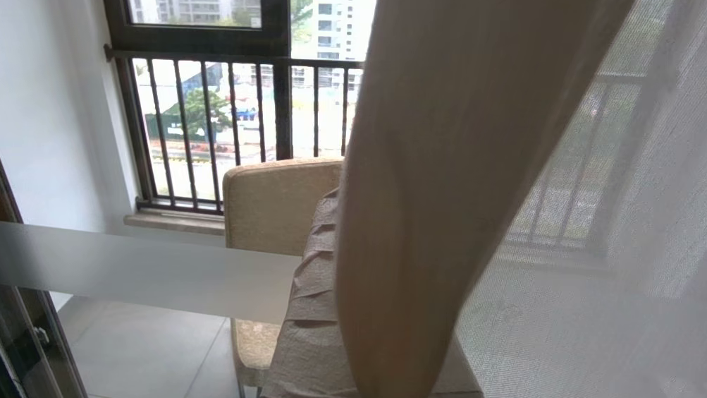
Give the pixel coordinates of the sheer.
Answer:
[639, 281]

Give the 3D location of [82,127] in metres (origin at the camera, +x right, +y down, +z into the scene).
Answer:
(-1.202, -0.317, 1.934)

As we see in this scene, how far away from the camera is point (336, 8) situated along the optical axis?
1.78 metres

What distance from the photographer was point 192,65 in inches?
75.78

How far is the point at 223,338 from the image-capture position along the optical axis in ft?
6.14

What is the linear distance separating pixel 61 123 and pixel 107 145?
22.5cm

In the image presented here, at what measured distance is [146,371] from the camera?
1692 millimetres

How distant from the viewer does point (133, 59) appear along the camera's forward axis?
6.353 ft

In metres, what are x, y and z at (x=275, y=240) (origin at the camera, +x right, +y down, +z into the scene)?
(-0.287, 0.159, 1.653)

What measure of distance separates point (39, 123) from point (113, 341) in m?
0.93

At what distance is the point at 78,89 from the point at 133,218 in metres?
0.63

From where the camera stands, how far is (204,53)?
74.55 inches

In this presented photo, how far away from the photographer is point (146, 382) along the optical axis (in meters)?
1.65

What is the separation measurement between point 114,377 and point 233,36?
1.44 m

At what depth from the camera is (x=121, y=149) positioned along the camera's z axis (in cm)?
203.4
